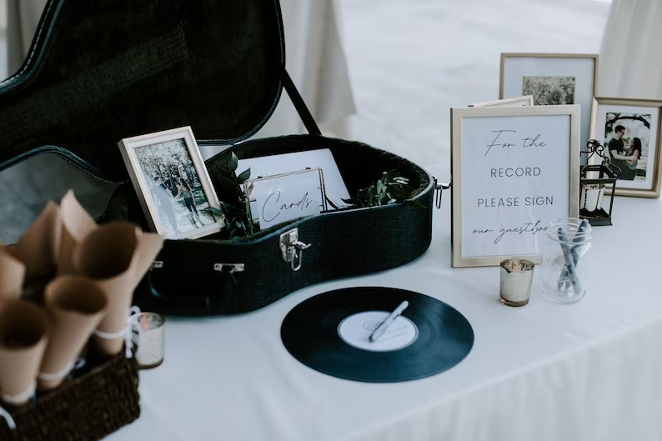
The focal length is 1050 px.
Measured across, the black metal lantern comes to 0.2ft.
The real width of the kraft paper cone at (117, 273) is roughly 0.3ft.
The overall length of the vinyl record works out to 1.0ft.
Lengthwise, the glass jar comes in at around 0.5ft.
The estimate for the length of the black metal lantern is 0.5ft.
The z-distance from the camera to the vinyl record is 5.1ft.
